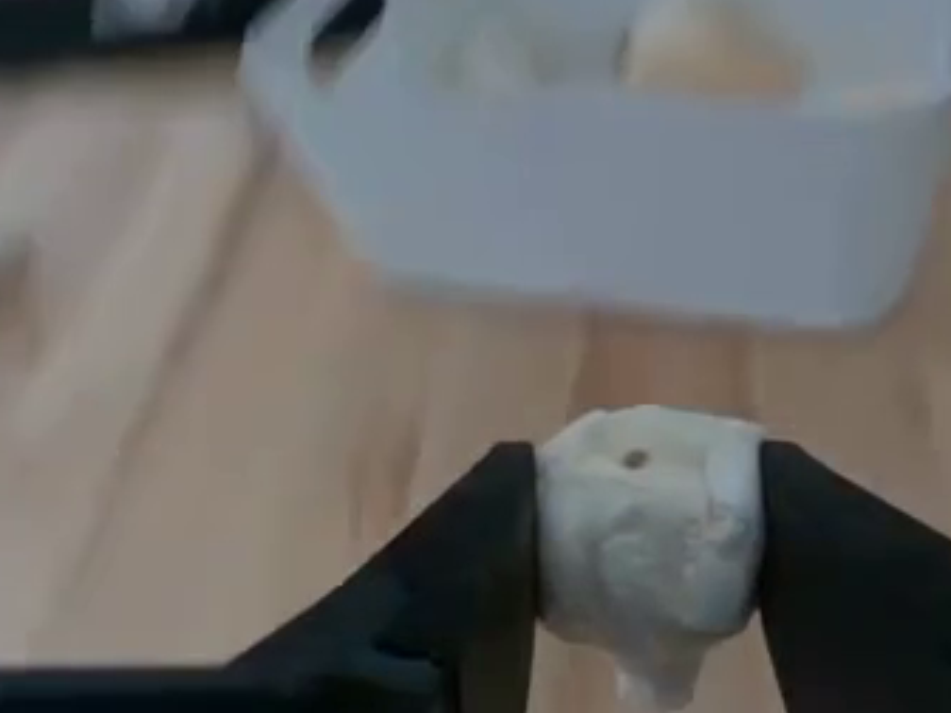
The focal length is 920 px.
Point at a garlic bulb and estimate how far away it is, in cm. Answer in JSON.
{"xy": [646, 468], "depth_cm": 9.8}
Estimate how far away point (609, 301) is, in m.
0.28
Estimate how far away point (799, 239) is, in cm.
23.4
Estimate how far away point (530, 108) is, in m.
0.23
